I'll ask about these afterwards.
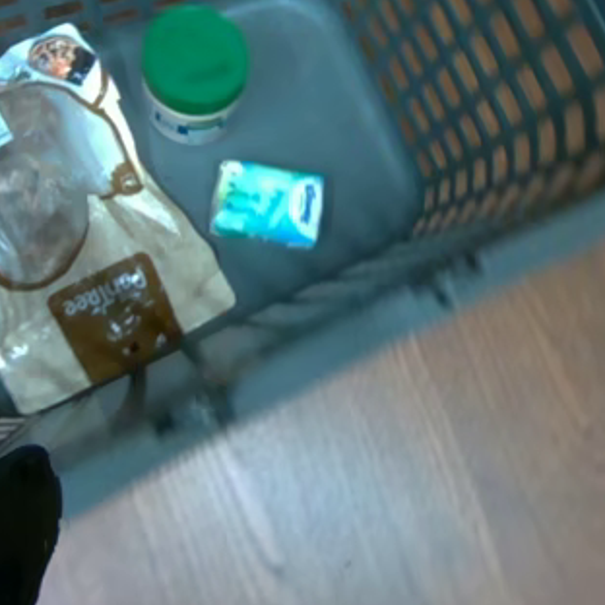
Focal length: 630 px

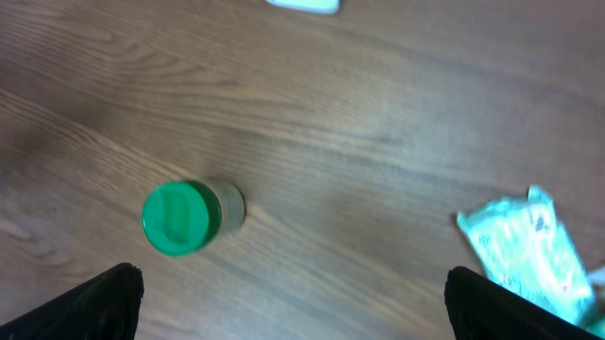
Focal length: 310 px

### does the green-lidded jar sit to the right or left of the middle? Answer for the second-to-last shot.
left

